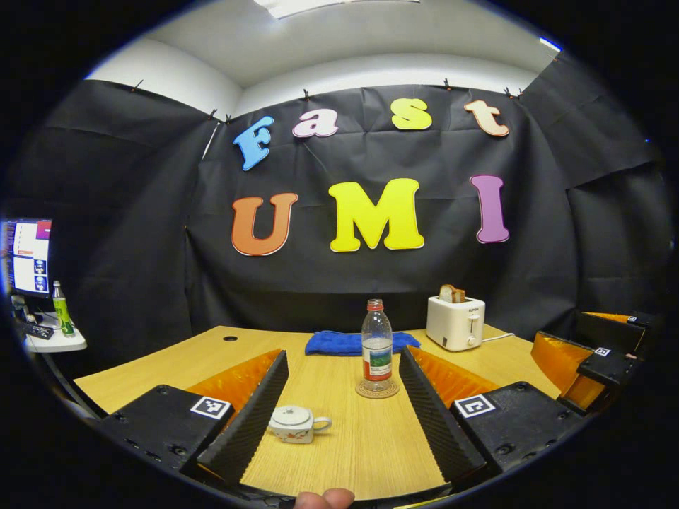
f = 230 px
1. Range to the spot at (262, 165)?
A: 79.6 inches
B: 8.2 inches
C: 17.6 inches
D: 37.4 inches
D
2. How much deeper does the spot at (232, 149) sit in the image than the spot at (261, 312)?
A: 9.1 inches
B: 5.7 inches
B
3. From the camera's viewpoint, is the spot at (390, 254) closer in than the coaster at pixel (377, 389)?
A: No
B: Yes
A
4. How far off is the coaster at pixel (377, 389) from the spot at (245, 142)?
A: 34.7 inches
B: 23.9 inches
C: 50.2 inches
C
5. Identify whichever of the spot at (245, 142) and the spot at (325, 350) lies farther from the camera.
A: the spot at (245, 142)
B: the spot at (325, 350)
A
